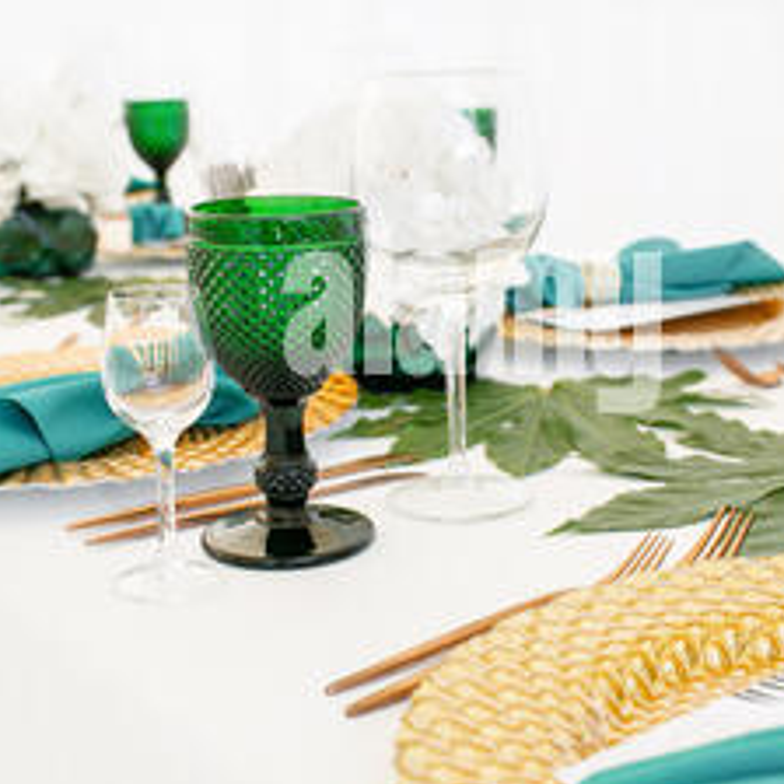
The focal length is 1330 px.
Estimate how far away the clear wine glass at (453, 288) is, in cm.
87.7
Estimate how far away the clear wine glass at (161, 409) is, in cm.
79.3
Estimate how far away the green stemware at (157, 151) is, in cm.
192.9
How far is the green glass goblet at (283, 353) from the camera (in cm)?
79.7
